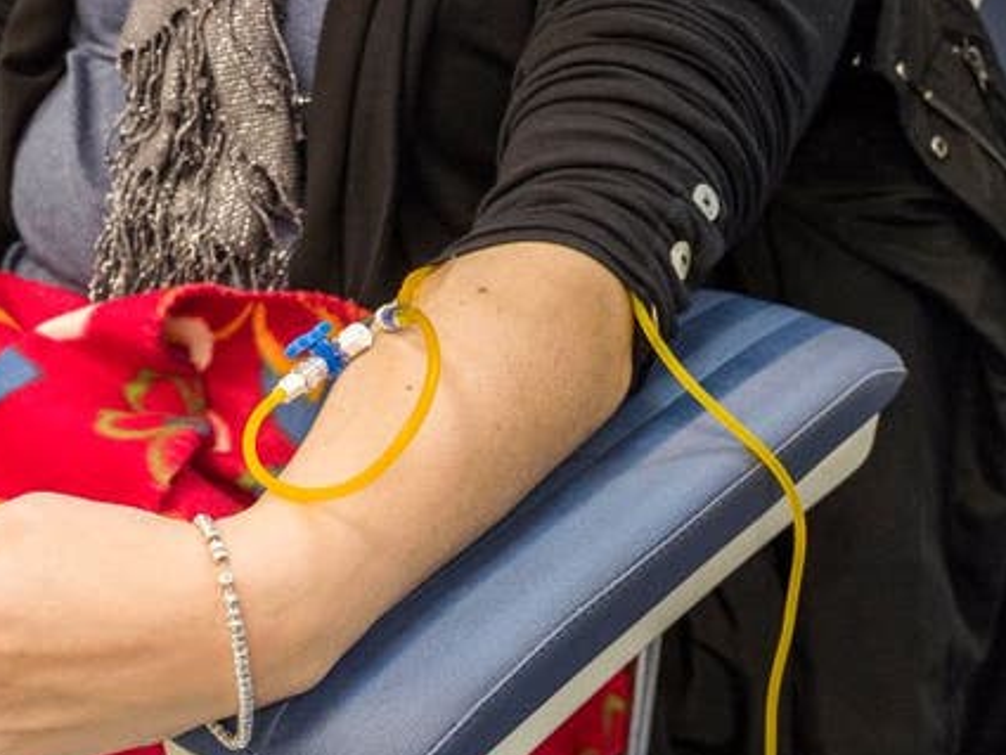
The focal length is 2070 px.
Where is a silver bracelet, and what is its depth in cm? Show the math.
Position in the image: (235, 637)
Edges: (211, 517), (242, 749)
Span in the image = sqrt((242 - 211)^2 + (749 - 517)^2) = 234 px
Real span ≈ 6.6 cm
Depth = focal length * real span / span in the image = 2070 * 6.6 / 234 = 58.4 cm
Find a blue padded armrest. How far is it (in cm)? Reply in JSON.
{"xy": [540, 607], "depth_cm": 59.4}
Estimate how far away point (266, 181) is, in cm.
84.3
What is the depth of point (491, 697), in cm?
57.0
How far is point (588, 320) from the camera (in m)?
0.651
